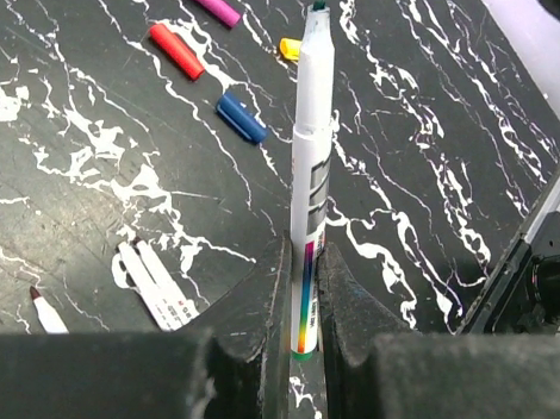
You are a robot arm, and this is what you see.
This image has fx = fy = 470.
Query: depth of the pen near [310, 180]
(in millimeters)
Result: About 125mm.
Query: What is the direct line distance between point [249, 298] and the purple cap near [213, 2] in millimeters?
Result: It comes to 294mm.
Query: What is the distance between the camera and point [101, 235] in millimeters?
Result: Roughly 268mm from the viewpoint.
